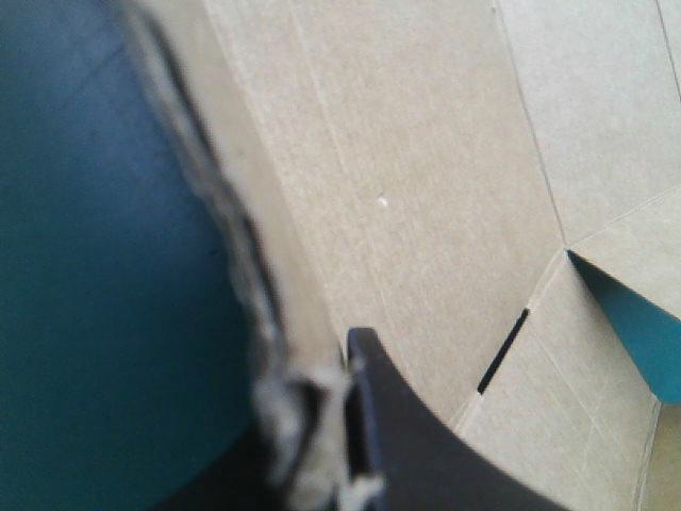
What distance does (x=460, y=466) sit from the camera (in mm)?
67

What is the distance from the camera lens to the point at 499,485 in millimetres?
62

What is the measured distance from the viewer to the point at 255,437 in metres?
0.077

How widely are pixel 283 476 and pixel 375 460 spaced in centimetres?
1.2

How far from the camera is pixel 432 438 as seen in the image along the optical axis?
7.4cm

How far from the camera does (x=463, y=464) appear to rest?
67mm

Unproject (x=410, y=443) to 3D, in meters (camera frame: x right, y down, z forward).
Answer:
(0.010, 0.029, 0.073)

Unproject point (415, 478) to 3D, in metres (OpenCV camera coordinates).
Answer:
(0.010, 0.030, 0.064)

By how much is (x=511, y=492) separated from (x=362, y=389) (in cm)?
3.4

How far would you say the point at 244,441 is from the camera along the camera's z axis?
0.075 meters

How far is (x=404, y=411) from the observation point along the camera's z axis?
0.082m

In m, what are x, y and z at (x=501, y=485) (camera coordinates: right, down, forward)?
(0.019, 0.030, 0.062)

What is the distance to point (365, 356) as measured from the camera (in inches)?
3.96

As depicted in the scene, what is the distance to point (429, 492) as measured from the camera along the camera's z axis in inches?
2.38
